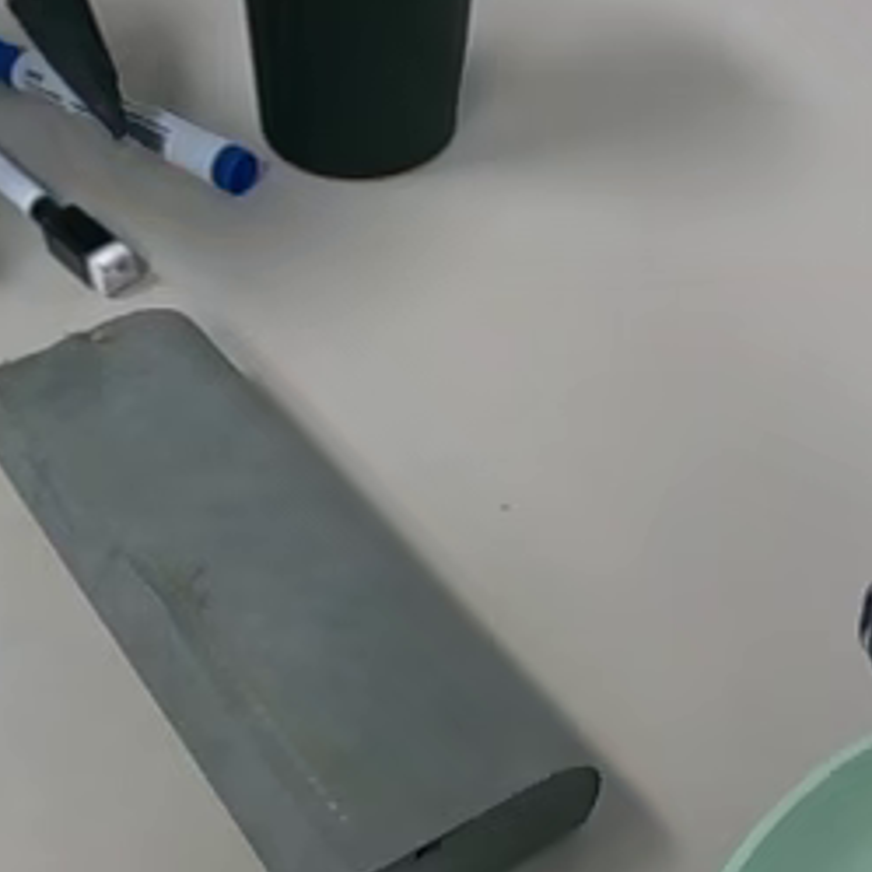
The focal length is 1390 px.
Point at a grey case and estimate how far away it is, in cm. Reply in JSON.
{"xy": [365, 733], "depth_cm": 25.0}
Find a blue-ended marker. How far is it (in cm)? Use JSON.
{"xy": [173, 138], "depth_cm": 39.5}
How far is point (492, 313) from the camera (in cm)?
35.6
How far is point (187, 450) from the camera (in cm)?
30.0
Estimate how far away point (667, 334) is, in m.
0.346
